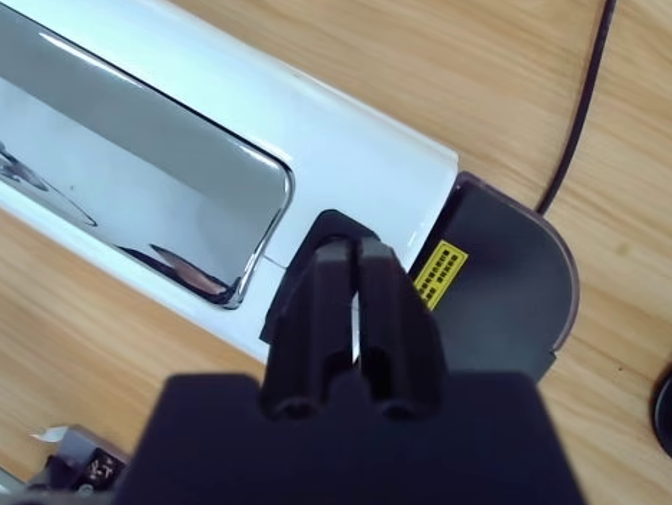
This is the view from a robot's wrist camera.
> Where in the image can you see the white machine?
column 166, row 154
> Which of the spot at column 666, row 347 and the spot at column 238, row 91 is at the greater distance from the camera?
Depth comparison of the spot at column 666, row 347 and the spot at column 238, row 91: the farther is the spot at column 666, row 347.
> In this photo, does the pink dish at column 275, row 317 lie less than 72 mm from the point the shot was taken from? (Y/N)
This image doesn't seem to have a pink dish in it.
> The spot at column 502, row 281 and the spot at column 274, row 50: distance in mm? A rough figure will do.
The spot at column 274, row 50 lies at a distance from the spot at column 502, row 281 of about 260 mm.
